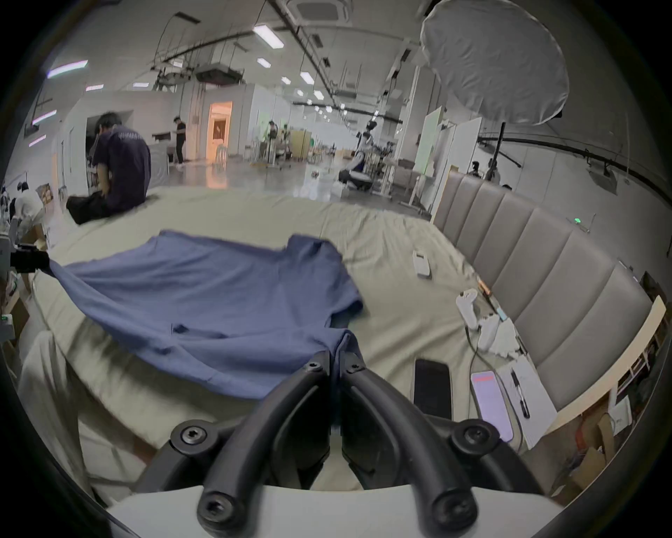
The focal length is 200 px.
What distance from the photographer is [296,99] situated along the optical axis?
5.316 m

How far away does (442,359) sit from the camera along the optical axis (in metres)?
0.329

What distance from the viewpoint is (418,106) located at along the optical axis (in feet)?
13.382

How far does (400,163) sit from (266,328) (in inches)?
153.97

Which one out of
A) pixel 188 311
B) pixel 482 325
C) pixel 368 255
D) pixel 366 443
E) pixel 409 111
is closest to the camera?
pixel 366 443

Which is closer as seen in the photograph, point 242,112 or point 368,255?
point 368,255

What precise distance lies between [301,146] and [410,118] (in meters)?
3.653

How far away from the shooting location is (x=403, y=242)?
2.478 ft

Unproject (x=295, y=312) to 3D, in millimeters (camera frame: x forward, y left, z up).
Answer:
(374, 78, -83)

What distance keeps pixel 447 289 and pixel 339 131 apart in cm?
709.1

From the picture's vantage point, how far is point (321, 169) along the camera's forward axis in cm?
546.3

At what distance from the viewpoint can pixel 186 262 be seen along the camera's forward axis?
414 millimetres

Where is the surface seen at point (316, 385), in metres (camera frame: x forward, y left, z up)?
(0.076, 0.009, -0.050)

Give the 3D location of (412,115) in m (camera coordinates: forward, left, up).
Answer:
(4.243, -2.154, 4.356)

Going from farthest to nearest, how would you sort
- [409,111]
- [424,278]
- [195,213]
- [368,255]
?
[409,111], [195,213], [368,255], [424,278]

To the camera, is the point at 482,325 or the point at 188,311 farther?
the point at 482,325

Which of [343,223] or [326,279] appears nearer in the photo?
[326,279]

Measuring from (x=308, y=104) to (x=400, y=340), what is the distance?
781.4cm

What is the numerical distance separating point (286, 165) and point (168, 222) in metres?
5.739

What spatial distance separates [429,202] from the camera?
3.412 metres

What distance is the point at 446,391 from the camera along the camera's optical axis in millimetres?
266

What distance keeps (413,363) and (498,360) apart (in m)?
0.239

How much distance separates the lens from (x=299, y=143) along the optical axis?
5.903 m
